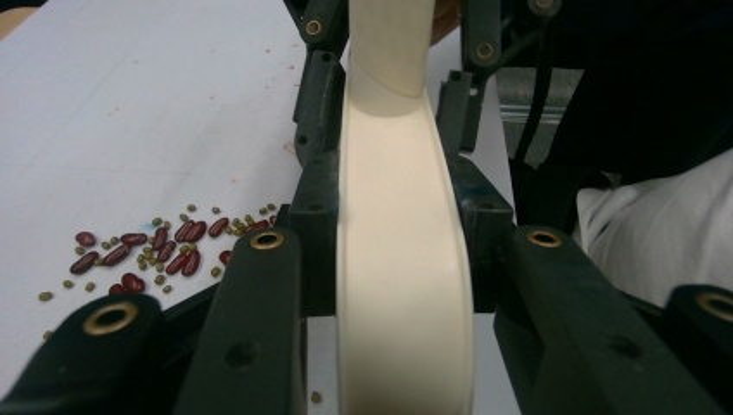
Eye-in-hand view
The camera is 18.9 cm above the table.
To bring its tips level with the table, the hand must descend 10.6 cm.
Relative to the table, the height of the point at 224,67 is 0.0 cm.
